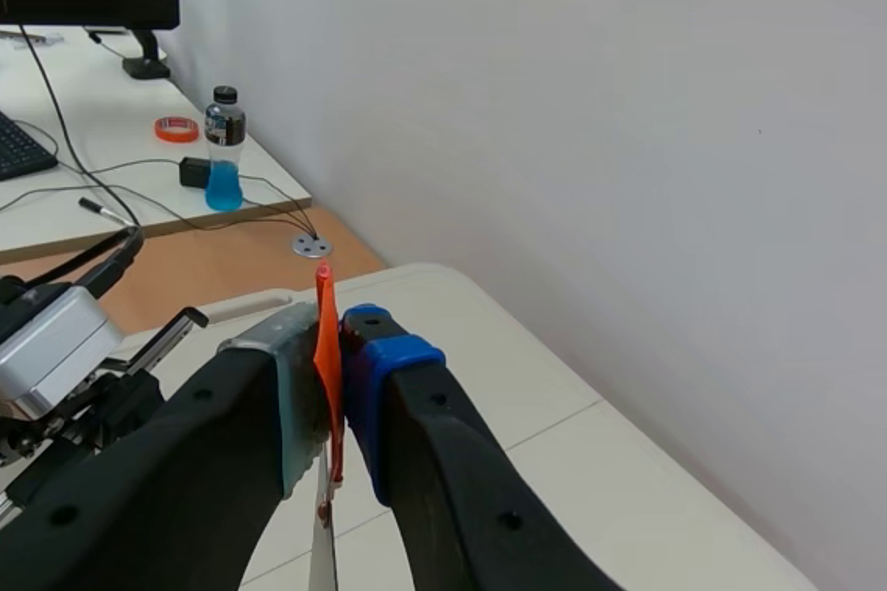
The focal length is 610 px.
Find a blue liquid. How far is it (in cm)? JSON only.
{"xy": [223, 194], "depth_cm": 112.6}
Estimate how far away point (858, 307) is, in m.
0.533
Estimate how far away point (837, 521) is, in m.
0.589
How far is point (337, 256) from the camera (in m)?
1.103
